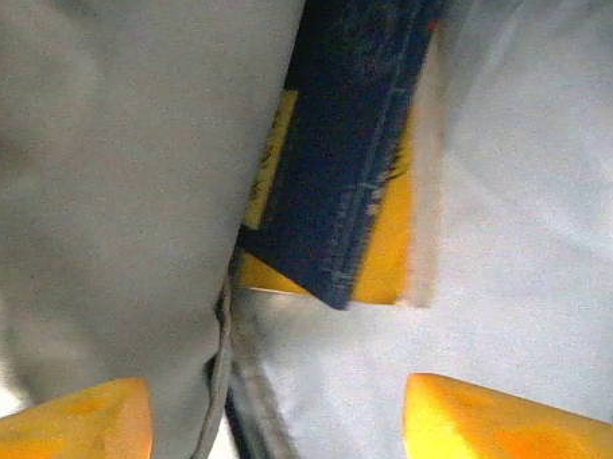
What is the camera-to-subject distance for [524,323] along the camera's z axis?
227 millimetres

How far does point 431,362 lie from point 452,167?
0.09 metres

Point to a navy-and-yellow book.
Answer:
[356, 150]

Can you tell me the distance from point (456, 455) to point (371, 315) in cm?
21.3

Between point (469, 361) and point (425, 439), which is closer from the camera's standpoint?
point (425, 439)

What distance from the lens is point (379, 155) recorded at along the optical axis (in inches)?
10.20

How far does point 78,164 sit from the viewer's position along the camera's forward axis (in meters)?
0.18

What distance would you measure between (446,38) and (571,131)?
0.08m

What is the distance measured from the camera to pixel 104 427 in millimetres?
72

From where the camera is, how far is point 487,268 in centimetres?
24.2

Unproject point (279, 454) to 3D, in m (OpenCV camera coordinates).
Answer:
(-0.017, 0.136, 0.325)

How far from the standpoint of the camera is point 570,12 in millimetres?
217

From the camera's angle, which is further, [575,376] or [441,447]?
[575,376]

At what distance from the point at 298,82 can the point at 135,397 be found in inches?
10.02

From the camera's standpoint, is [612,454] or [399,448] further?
[399,448]

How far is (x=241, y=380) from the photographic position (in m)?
0.34

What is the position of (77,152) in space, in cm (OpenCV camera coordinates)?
(-7.9, -2.7, 17.6)

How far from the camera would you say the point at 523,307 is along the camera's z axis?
22.8cm
